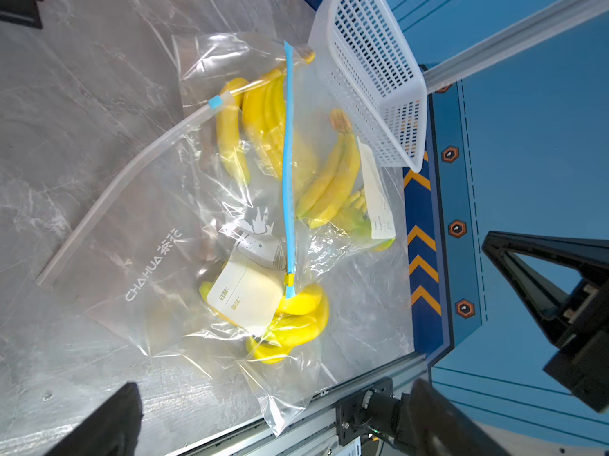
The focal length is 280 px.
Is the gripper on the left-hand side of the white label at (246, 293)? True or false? false
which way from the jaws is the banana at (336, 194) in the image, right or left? right
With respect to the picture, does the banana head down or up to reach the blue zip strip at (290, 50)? up
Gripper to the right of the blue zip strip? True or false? false
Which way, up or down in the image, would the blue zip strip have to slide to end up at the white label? down
